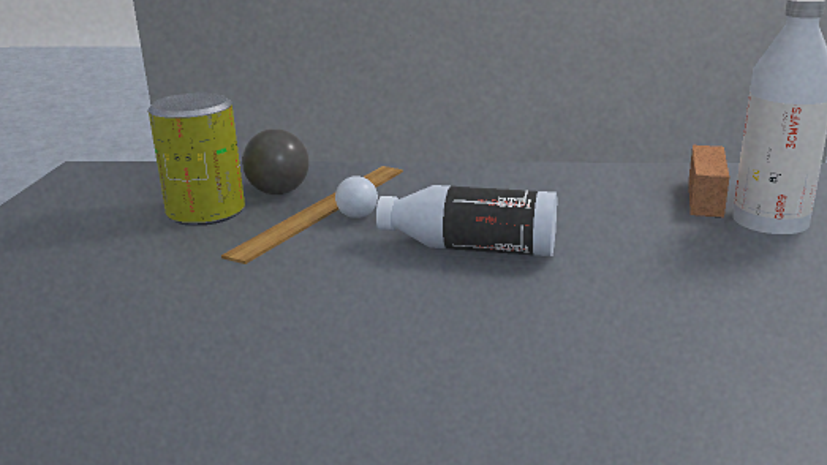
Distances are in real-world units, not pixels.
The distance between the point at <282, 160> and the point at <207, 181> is 8.0 centimetres.
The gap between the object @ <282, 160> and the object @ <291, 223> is 3.1 centimetres.
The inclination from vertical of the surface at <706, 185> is 0°.
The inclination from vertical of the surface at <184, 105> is 89°.
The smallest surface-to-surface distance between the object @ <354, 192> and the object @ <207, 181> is 9.3 centimetres.
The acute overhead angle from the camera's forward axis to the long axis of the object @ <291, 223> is 31°.
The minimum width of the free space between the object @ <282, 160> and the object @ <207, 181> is 0.9 centimetres.
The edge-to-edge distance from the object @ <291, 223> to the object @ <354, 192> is 1.2 centimetres.
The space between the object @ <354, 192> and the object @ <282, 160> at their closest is 5.8 centimetres.
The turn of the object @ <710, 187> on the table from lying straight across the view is 74°.
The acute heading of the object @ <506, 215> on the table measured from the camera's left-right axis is 14°.
